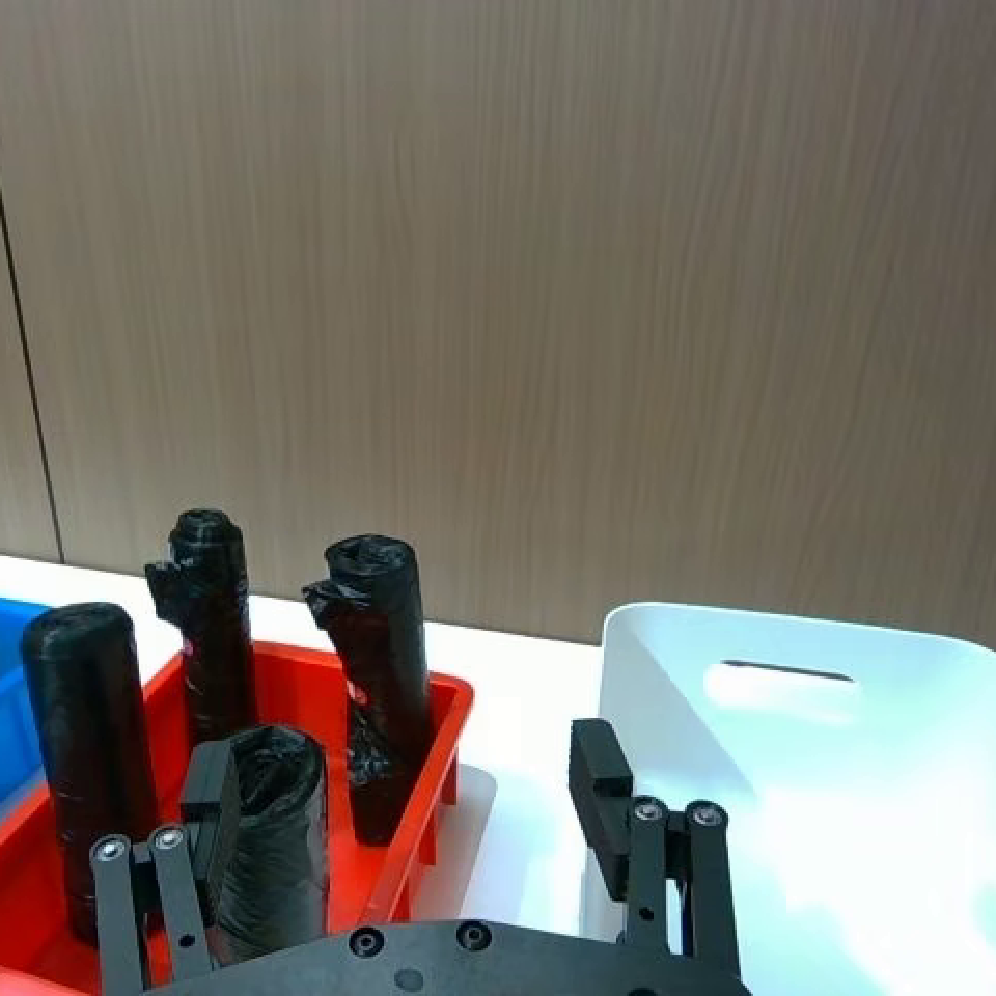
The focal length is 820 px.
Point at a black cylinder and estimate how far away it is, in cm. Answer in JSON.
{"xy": [81, 662], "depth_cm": 32.6}
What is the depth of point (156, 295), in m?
0.632
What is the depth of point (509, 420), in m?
0.584
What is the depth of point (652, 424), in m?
0.555
